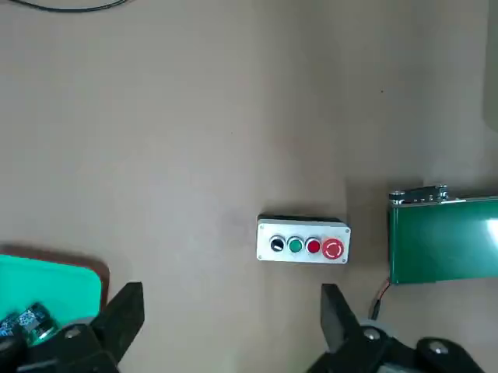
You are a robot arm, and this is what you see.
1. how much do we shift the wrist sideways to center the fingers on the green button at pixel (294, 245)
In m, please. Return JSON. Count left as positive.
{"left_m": -0.082}
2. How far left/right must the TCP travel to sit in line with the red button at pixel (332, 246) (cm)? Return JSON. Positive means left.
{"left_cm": -14.9}
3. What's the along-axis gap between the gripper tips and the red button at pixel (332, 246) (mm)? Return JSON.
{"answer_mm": 375}
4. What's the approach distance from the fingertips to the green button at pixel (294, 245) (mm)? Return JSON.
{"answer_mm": 383}
